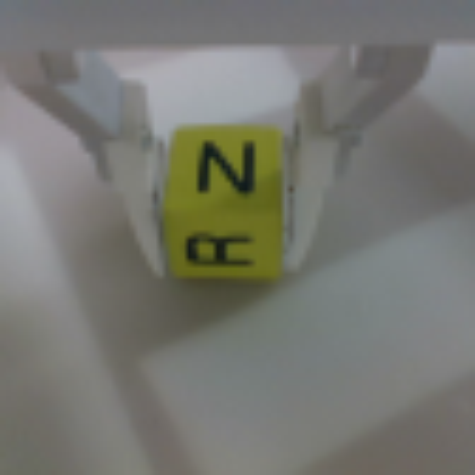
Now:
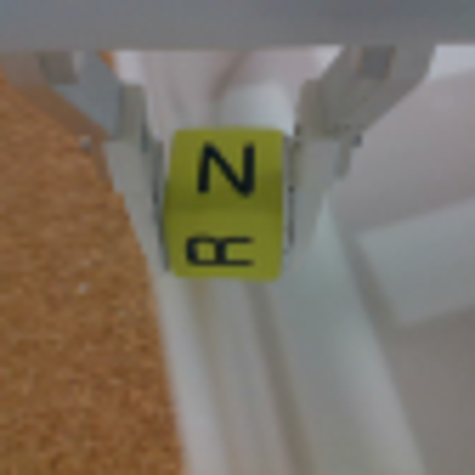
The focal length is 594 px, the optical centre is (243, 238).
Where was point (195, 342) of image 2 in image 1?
out of view
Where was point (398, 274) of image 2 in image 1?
[230, 433]
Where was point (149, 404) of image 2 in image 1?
out of view
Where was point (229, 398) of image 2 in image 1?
out of view
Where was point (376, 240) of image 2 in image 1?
[184, 378]
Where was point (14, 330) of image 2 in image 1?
out of view
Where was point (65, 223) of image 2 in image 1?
out of view
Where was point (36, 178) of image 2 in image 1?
out of view
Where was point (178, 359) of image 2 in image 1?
out of view
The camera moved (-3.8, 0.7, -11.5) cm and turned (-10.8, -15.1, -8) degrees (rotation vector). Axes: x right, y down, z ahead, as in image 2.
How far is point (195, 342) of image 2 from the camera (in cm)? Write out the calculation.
Match in image 1: out of view, so can't triangulate
Estimated depth ≈ 26.9 cm
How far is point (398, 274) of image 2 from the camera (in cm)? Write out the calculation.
Match in image 1: (230, 433)
Lens distortion: small
With the camera's turn undone = (230, 433) rotated by (10.8, 15.1, 8) degrees = (367, 325)
Shift in y = 325 − 274 = 51 px
Pixels from centre = 325 − 238 = 87 px
Depth = (focal length × move down − pixels from centre × move ahead) ÷ shift = (594 × 0.7 − 87 × (-11.5)) ÷ 51 = (415.8 − (-1000.5)) ÷ 51 = 1416.3 ÷ 51 = 27.8 cm
